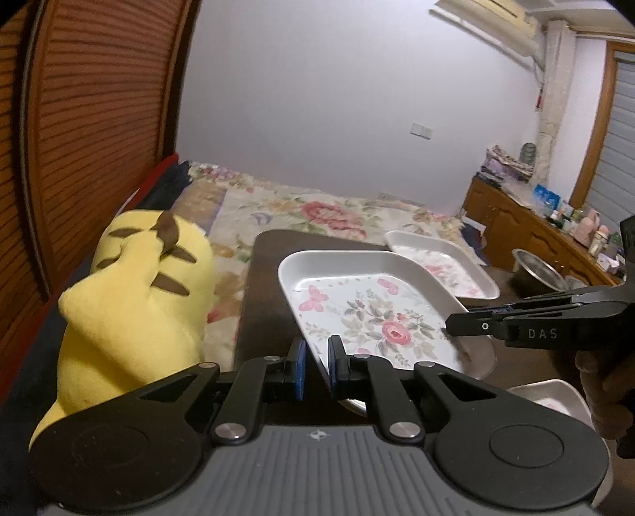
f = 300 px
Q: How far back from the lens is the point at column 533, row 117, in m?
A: 1.85
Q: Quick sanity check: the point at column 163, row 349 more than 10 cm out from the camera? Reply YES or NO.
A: YES
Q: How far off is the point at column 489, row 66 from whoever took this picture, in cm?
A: 163
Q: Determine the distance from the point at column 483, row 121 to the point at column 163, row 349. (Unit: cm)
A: 257
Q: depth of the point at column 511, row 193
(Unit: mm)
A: 1729
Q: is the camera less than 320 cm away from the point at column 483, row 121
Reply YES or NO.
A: YES
